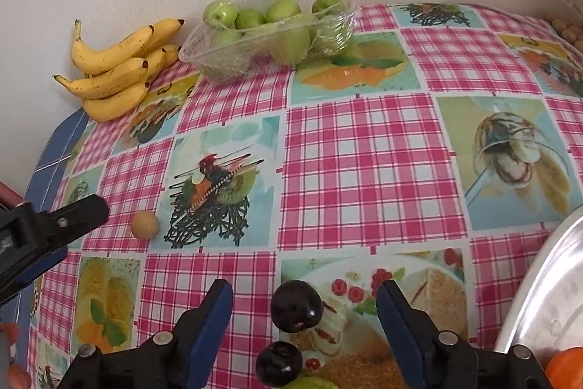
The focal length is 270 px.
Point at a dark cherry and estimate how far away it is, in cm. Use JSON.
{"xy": [297, 305], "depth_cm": 13.9}
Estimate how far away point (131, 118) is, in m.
0.32
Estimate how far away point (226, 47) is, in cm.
21.4
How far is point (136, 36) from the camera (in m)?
0.27
